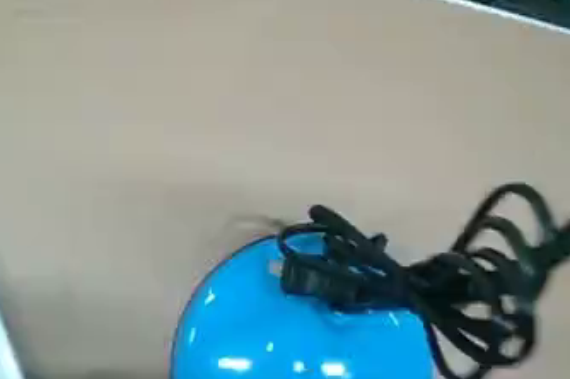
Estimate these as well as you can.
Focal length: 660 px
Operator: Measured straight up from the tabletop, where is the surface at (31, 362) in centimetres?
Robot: about 0.0 cm
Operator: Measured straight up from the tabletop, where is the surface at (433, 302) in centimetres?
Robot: about 11.9 cm
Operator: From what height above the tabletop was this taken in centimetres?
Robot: about 32.4 cm
